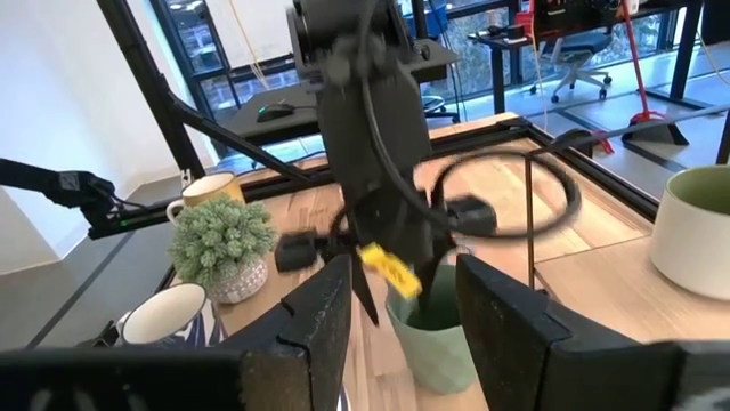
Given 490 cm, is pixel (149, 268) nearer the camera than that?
yep
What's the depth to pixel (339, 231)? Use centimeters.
31.1 cm
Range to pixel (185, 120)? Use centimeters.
73.9 cm
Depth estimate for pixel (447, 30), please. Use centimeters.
334.5 cm
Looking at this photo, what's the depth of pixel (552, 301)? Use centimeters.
7.5 cm
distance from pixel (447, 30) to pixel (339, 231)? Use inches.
138.3 in
